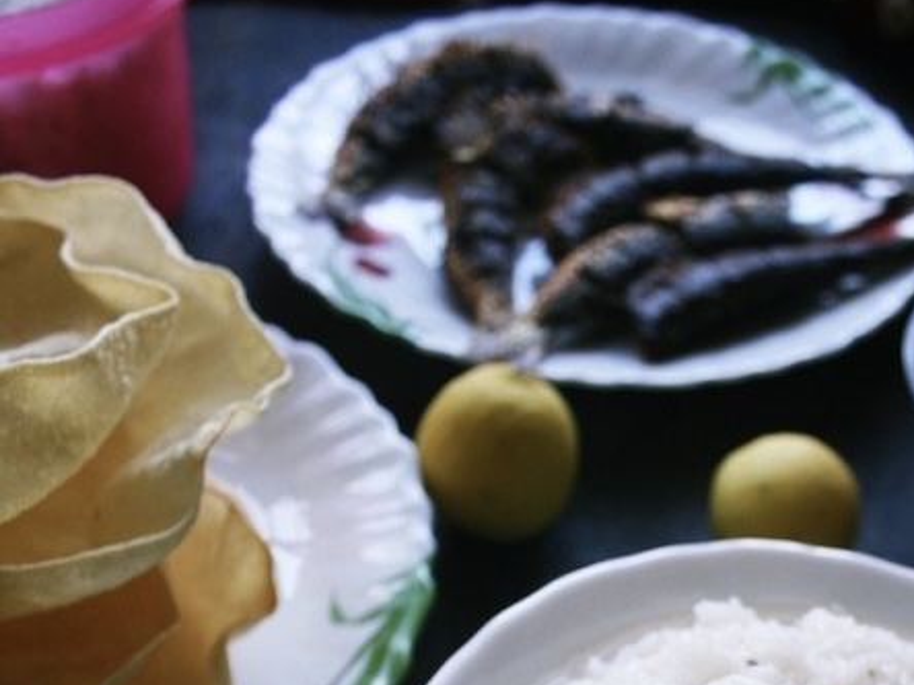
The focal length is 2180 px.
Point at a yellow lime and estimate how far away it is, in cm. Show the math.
Position in the image: (499, 451)
Endpoints: (482, 365), (515, 537)
Span in the image = sqrt((515 - 482)^2 + (537 - 365)^2) = 175 px
Physical span ≈ 4.5 cm
Distance from the camera = focal length * physical span / span in the image = 2180 * 4.5 / 175 = 56.1 cm
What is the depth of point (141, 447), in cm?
45.9
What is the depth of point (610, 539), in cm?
58.1
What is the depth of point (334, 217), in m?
0.65
